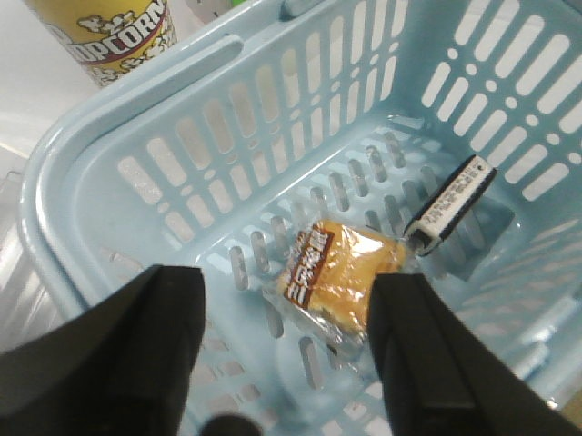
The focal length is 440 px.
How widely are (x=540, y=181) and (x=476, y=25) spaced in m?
0.124

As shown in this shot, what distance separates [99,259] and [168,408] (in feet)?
0.462

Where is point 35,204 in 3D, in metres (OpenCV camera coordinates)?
(-0.111, 0.003, 0.195)

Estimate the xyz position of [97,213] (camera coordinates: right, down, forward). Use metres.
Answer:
(-0.101, 0.008, 0.234)

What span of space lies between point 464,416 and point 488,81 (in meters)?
0.301

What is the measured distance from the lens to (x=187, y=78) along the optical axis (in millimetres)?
236

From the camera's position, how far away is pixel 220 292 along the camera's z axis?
0.358 meters

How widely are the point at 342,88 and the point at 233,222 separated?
0.143 m

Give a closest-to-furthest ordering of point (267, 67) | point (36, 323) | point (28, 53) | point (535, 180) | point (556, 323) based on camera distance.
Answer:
point (556, 323) → point (267, 67) → point (535, 180) → point (36, 323) → point (28, 53)

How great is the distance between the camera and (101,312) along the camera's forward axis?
0.087 metres

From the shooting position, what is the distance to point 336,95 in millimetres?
355

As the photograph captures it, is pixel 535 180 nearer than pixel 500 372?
No

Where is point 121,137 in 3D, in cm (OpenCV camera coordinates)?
(-8.7, -3.1, 22.8)

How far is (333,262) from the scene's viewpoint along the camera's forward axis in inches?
12.05

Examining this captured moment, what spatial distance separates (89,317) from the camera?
85mm

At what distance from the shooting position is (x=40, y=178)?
7.86 inches

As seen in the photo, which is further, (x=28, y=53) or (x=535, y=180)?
(x=28, y=53)

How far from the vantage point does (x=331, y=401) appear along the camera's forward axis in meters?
0.322

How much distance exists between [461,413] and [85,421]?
2.35 inches

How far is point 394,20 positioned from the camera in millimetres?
326

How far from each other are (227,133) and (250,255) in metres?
0.116

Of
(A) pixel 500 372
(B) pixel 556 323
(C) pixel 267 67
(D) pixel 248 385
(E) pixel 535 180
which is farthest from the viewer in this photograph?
(E) pixel 535 180

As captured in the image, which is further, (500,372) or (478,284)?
(478,284)
